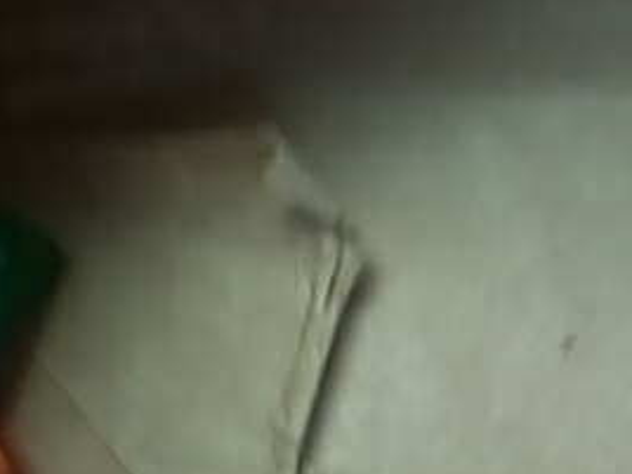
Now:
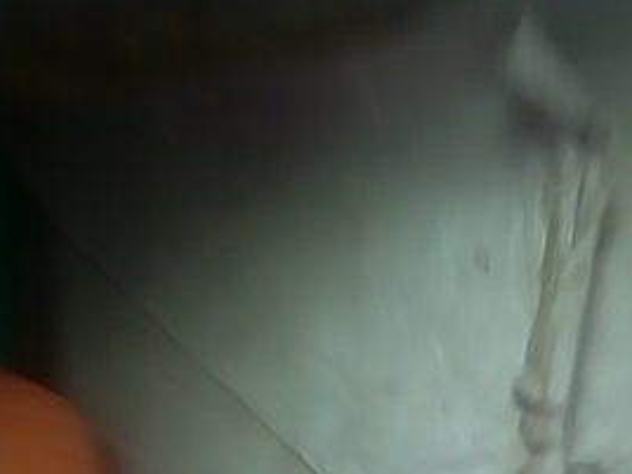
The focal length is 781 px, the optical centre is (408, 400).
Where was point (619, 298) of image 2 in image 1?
[366, 347]
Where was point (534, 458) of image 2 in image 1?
[276, 471]
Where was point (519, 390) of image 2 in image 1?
[273, 419]
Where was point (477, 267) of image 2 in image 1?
[261, 313]
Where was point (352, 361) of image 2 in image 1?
[159, 381]
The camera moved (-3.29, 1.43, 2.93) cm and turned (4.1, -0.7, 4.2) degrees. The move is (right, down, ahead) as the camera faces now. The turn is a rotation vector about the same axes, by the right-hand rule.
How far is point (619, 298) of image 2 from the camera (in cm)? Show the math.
In image 1: (366, 347)
Lens distortion: small
Without the rotation = (366, 347) rotated by (-4.1, 0.7, -4.2) degrees = (374, 406)
Disparity in x = 374 − 619 = -245 px
Pixels from centre = 374 − 408 = -34 px
Depth = (focal length × move right − pixels from centre × move ahead) / disparity = (781 × (-3.29) − (-34) × 2.93) / (-245) = (-2569.49 − (-99.62)) / (-245) = -2469.87 / (-245) = 10.1 cm
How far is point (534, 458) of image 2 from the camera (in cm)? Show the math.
In image 1: (276, 471)
Lens distortion: small
Without the rotation = (276, 471) rotated by (-4.1, 0.7, -4.2) degrees = (292, 537)
Disparity in x = 292 − 534 = -242 px
Pixels from centre = 292 − 408 = -116 px
Depth = (focal length × move right − pixels from centre × move ahead) / disparity = (781 × (-3.29) − (-116) × 2.93) / (-242) = (-2569.49 − (-339.88)) / (-242) = -2229.61 / (-242) = 9.2 cm
